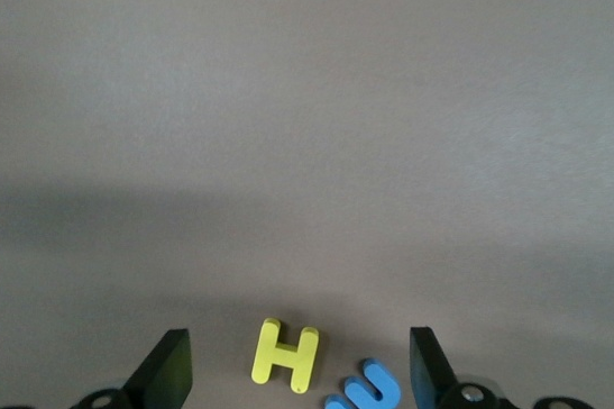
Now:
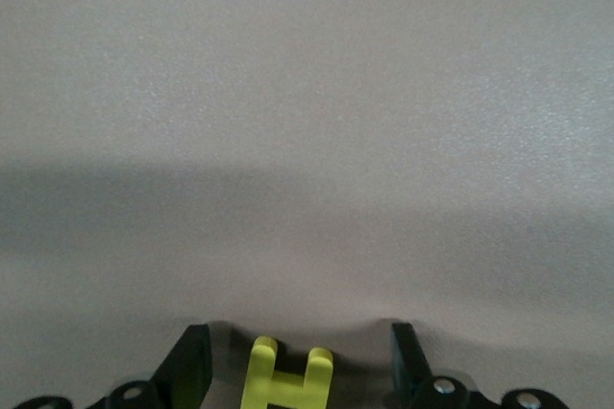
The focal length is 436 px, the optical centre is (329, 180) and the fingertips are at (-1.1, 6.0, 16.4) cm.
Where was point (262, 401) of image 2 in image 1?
[268, 362]
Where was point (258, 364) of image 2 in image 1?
[266, 336]
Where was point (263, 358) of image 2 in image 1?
[269, 332]
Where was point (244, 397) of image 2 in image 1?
[256, 358]
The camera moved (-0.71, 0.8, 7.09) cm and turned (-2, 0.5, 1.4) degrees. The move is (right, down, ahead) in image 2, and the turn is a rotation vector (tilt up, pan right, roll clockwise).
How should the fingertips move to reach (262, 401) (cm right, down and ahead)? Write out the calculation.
Same point in image 1: (268, 362)
Lens distortion: small
With the camera's turn undone = (268, 362) rotated by (2, -0.5, -1.4) degrees = (269, 346)
Parallax in y = 346 - 401 = -55 px
Pixels from centre = 346 - 180 = 166 px
Depth = (focal length * move down - pixels from centre * move ahead) / parallax = (436 * 0.8 - 166 * 7.09) / (-55) = (348.8 - 1176.94) / (-55) = -828.14 / (-55) = 15.1 cm
Right of the camera = (x - centre x) * depth / focal length = (262 - 329) * 15.1 / 436 = -2.3 cm
Down from the camera = (y - centre y) * depth / focal length = (401 - 180) * 15.1 / 436 = 7.7 cm
Offset = (right, down, depth) - fingertips = (-2.3, 7.7, 15.1) - (-1.1, 6.0, 16.4) = (-1.2, 1.7, -1.3) cm
Is that point where the fingertips would close? maybe
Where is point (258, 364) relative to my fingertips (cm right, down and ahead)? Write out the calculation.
Same point in image 1: (266, 336)
Lens distortion: small
With the camera's turn undone = (266, 336) rotated by (2, -0.5, -1.4) degrees = (266, 321)
Parallax in y = 321 - 364 = -43 px
Pixels from centre = 321 - 180 = 141 px
Depth = (focal length * move down - pixels from centre * move ahead) / parallax = (436 * 0.8 - 141 * 7.09) / (-43) = (348.8 - 999.69) / (-43) = -650.89 / (-43) = 15.1 cm
Right of the camera = (x - centre x) * depth / focal length = (258 - 329) * 15.1 / 436 = -2.5 cm
Down from the camera = (y - centre y) * depth / focal length = (364 - 180) * 15.1 / 436 = 6.4 cm
Offset = (right, down, depth) - fingertips = (-2.5, 6.4, 15.1) - (-1.1, 6.0, 16.4) = (-1.4, 0.4, -1.3) cm
Is that point where the fingertips would close? yes
